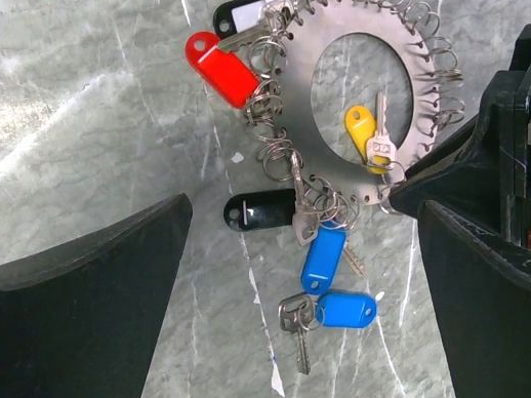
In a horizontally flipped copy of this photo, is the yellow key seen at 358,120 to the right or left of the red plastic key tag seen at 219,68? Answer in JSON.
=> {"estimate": "left"}
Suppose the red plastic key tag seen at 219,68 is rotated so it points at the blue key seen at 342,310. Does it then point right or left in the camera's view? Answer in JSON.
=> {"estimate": "right"}
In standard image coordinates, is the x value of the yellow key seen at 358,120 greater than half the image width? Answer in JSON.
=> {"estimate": "yes"}
